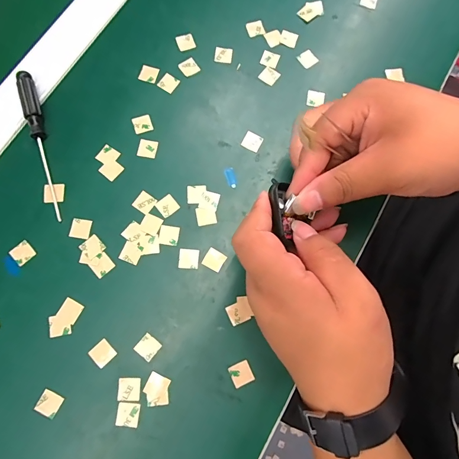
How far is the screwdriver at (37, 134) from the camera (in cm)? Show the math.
Opposite edges: (22, 70), (60, 222)
True size across the view ≈ 12.9 cm
Apparent size = √((60 − 22)² + (222 − 70)²) = 157 px
Focal length ≈ 330 px
Depth = focal length × true size / apparent size = 330 × 12.9 / 157 = 27.1 cm
